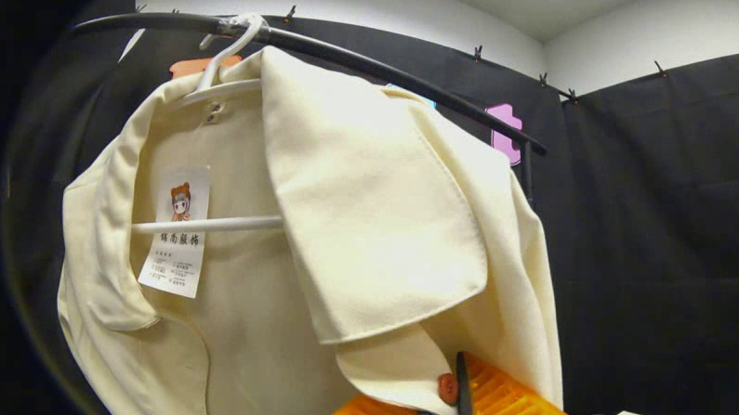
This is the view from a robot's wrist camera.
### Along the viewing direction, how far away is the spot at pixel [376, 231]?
About 10.9 cm.

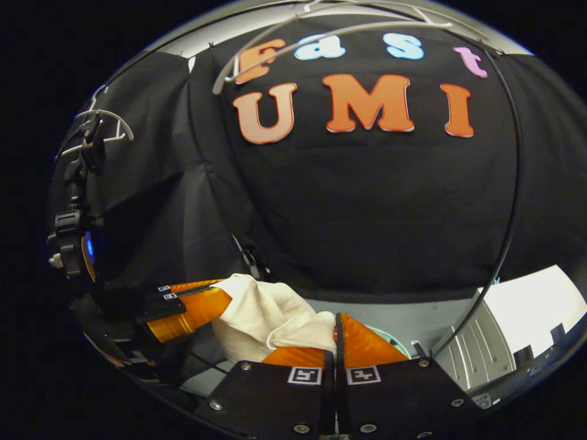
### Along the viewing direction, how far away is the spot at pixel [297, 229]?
About 98.8 cm.

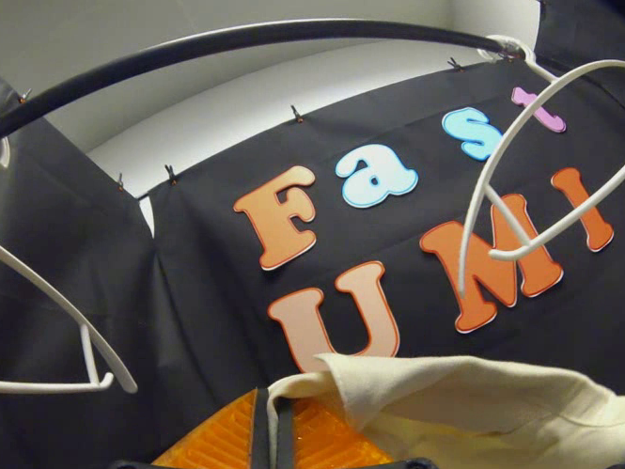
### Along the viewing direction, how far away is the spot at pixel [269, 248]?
About 88.4 cm.

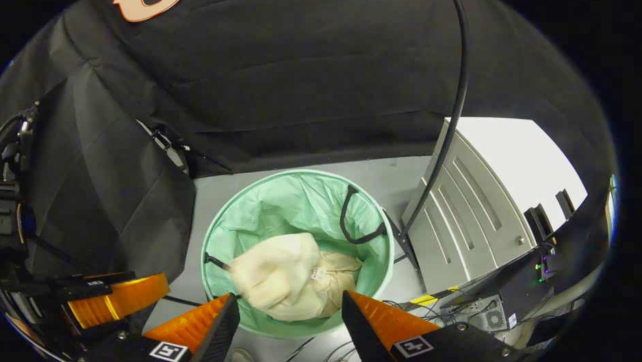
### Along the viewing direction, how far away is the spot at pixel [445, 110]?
About 90.7 cm.

